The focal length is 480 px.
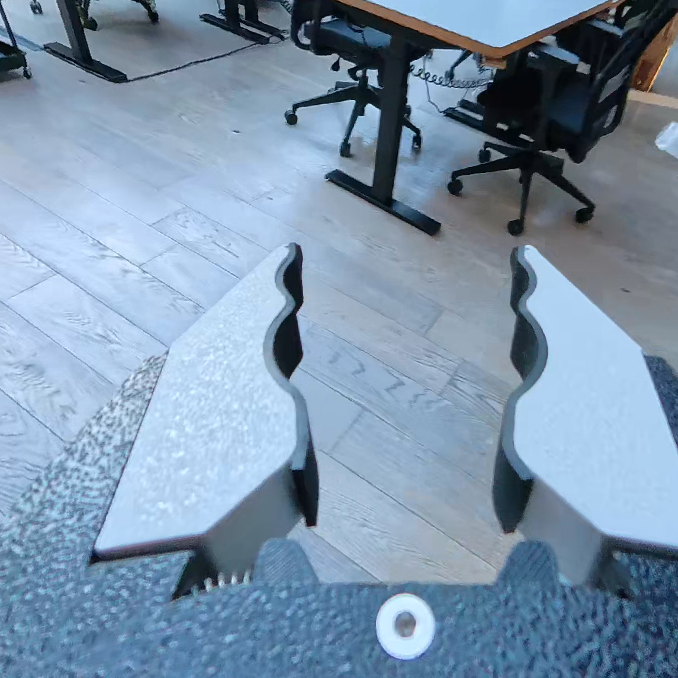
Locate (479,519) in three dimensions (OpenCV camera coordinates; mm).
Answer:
(345, 429, 1151)

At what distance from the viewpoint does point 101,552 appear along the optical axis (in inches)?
2.69

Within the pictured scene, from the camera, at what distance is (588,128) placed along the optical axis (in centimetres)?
153.5

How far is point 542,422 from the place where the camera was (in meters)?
0.076

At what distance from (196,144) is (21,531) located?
2393mm

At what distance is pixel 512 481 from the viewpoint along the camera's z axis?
7.1cm

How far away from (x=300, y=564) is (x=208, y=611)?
11 mm

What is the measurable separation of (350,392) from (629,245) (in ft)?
4.753

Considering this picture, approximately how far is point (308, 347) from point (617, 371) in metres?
1.394

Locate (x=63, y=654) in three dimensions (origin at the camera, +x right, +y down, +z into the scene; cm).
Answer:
(-2.8, 3.3, 5.9)

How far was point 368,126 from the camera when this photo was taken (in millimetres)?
2452

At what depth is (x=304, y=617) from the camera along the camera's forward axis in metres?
0.054

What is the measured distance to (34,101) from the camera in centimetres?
234.9

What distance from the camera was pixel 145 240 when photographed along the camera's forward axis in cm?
175.3

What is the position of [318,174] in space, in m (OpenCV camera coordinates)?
(-0.080, -0.742, 2.109)

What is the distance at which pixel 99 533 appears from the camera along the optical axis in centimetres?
7.0
